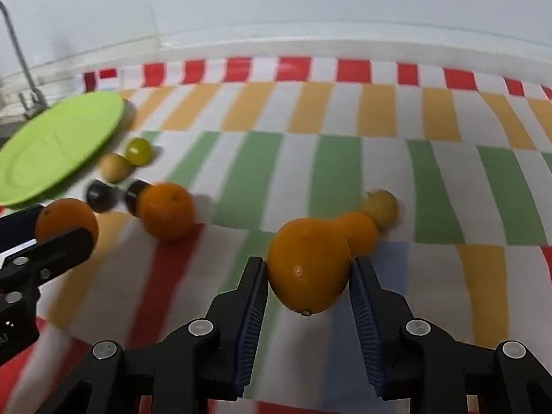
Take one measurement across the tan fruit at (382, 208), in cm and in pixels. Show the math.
True size ≈ 2.6 cm
Edge pixels: (367, 194), (397, 222)
Size in pixels = sqrt((397 - 367)^2 + (222 - 194)^2) = 41 px
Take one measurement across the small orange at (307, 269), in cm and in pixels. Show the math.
True size ≈ 3.5 cm
Edge pixels: (304, 314), (312, 218)
Size in pixels = sqrt((312 - 304)^2 + (314 - 218)^2) = 96 px
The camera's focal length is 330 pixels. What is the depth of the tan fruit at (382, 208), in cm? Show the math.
Distance from the camera = focal length * true size / size in pixels = 330 * 2.6 / 41 = 20.9 cm
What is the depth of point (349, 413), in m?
0.128
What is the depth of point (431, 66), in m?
0.374
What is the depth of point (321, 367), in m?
0.148
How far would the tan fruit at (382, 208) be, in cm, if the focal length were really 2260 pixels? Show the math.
Distance from the camera = focal length * true size / size in pixels = 2260 * 2.6 / 41 = 143.3 cm
